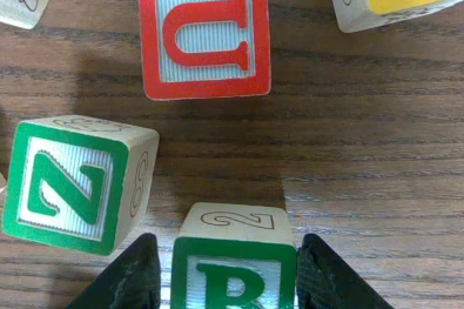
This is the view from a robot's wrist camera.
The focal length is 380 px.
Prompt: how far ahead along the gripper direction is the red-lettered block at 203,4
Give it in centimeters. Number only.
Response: 2.1

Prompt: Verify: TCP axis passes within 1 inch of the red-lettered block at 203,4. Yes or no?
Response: no

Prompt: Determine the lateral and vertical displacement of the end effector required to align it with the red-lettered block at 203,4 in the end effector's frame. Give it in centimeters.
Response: 0.4 to the left, 5.8 up

